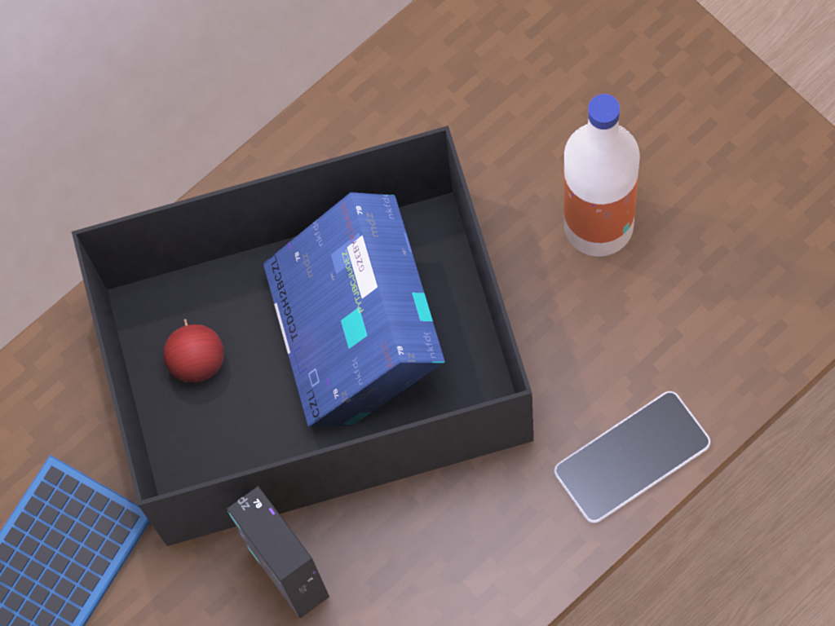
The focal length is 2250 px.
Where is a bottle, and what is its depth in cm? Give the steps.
Pixel: (600, 181)
Edges: (565, 174), (638, 175)
Span in pixels = √((638 - 565)² + (175 - 174)²) = 73 px
Actual span ≈ 7.4 cm
Distance = focal length · actual span / span in pixels = 2250 · 7.4 / 73 = 228.1 cm
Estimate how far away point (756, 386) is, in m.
2.368
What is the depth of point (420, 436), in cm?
223.5
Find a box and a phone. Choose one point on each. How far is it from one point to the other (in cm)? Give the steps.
Box: at (352, 310), depth ≈ 228.6 cm
Phone: at (632, 457), depth ≈ 234.2 cm
Gap across the image ≈ 32.8 cm
Depth gap = 234.2 - 228.6 = 5.6 cm
Distance = √(gap across the image² + depth gap²) = √(32.8² + 5.6²) = 33.3 cm
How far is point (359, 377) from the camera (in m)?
2.276
